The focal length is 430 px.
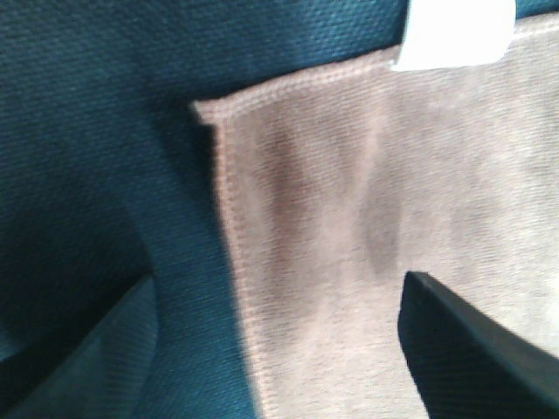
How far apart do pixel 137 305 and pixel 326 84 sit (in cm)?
7.2

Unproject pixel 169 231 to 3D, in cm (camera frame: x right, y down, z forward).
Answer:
(-2.8, 1.1, 11.2)

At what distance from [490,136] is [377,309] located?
64 mm

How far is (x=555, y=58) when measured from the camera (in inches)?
5.18

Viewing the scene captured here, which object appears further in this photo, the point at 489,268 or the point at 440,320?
the point at 489,268

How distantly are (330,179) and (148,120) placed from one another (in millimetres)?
50

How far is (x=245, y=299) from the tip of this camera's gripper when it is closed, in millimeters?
9

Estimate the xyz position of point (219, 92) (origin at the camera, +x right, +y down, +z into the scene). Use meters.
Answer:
(-0.014, -0.024, 0.105)

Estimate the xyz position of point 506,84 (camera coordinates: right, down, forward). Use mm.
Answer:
(68, -32, 129)

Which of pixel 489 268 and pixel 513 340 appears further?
pixel 489 268

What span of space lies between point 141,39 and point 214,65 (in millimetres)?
17

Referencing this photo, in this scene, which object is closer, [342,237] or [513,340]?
[513,340]

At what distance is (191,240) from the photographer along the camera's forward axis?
4.50 inches

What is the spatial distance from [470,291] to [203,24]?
4.74 inches

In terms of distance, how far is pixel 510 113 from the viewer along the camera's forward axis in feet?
0.435

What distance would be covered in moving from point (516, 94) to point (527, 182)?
0.100ft

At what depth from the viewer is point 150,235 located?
0.110 m

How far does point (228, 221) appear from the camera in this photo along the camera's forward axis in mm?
114

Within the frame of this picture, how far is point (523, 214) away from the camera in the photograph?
14.6cm

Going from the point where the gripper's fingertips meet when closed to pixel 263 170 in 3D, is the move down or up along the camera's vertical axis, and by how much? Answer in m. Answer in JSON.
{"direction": "up", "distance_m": 0.037}

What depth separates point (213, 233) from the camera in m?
0.115

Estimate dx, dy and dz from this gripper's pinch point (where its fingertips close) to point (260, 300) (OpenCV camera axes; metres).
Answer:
(-0.005, 0.000, 0.002)

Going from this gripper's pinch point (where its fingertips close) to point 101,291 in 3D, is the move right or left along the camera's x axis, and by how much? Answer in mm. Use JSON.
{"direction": "left", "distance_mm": 45}

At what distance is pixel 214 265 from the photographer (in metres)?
0.118

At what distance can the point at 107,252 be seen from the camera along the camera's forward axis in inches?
4.25
